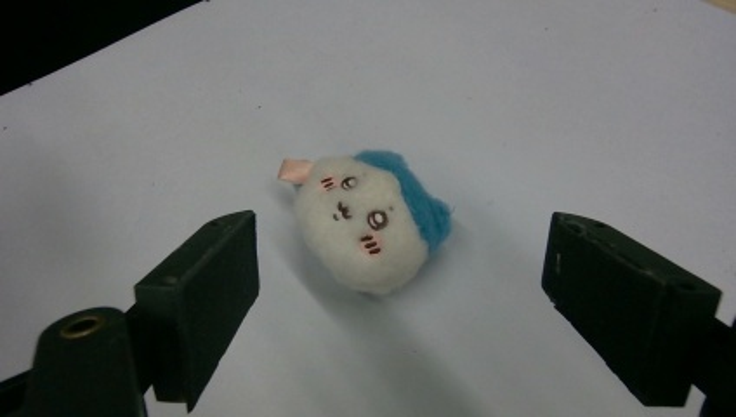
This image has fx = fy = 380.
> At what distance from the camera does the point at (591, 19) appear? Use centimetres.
24.7
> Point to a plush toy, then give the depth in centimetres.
(374, 221), 14.1 cm
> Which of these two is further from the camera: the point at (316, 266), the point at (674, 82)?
point at (674, 82)
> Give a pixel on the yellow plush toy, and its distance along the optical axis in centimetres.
Not in the image
